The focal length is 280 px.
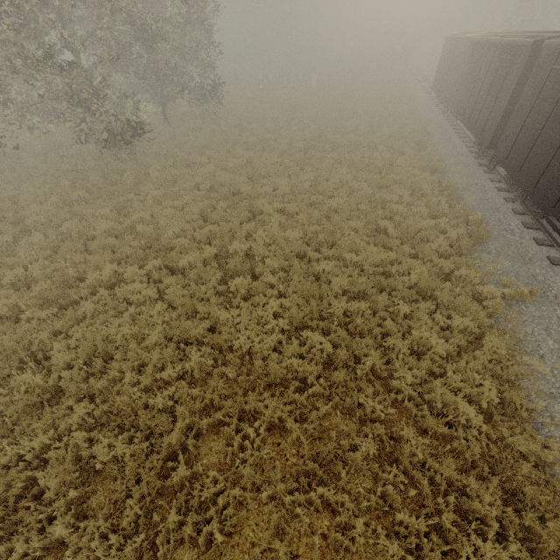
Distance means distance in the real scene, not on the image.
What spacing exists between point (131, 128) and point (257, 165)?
250 inches

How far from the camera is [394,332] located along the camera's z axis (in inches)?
262

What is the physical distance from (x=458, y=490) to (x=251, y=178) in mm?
13915

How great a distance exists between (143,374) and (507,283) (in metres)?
9.60

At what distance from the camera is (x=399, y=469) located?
15.3 feet

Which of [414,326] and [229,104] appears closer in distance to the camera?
[414,326]

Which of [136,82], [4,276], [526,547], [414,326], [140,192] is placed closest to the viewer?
[526,547]

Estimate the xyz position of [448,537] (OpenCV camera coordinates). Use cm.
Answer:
(246, 377, 410)

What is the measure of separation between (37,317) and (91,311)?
1.22 meters

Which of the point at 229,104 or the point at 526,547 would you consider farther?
the point at 229,104

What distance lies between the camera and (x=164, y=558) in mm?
4074

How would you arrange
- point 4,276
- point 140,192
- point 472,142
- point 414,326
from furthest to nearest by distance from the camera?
point 472,142, point 140,192, point 4,276, point 414,326

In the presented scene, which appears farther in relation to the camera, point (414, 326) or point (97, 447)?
point (414, 326)

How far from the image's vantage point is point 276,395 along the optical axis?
19.3 feet

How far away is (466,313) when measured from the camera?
23.3ft

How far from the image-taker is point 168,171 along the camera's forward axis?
14.2 metres

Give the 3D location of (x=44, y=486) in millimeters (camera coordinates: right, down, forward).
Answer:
(-3800, 3334, 4512)

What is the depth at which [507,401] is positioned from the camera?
17.5ft

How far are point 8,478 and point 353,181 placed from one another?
47.0 ft

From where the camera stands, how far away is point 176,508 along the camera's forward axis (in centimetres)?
450

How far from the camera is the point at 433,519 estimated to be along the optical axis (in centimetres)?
396

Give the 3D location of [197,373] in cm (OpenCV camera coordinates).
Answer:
(-181, 204, 614)
